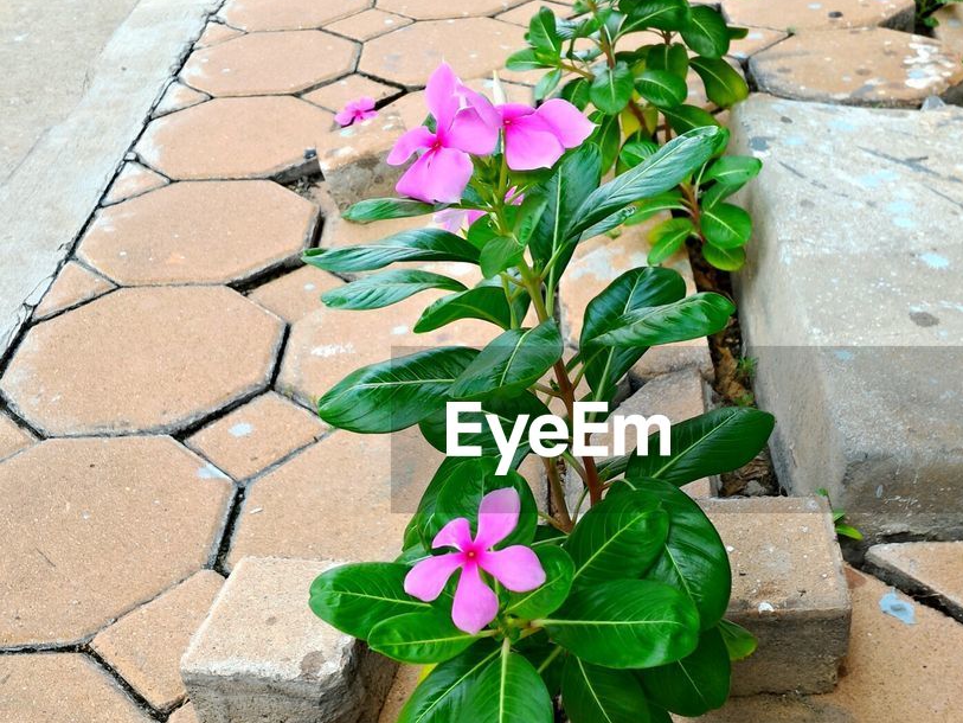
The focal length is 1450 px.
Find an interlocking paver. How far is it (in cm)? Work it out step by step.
Pixel: (199, 234)
Opposite edges: (77, 251), (314, 218)
Span in the image = √((314 − 77)² + (251 − 218)²) = 239 px
Actual span ≈ 19.4 cm
Distance from the camera = focal length × actual span ÷ span in the image = 1450 × 19.4 ÷ 239 = 117.7 cm
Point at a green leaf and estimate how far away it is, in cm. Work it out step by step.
Pixel: (393, 251)
Opposite edges: (305, 261), (475, 245)
Span in the image = √((475 − 305)² + (261 − 245)²) = 171 px
Actual span ≈ 7.2 cm
Distance from the camera = focal length × actual span ÷ span in the image = 1450 × 7.2 ÷ 171 = 61.1 cm
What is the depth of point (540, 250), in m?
0.614
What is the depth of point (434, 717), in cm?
58.8
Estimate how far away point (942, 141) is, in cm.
102.8
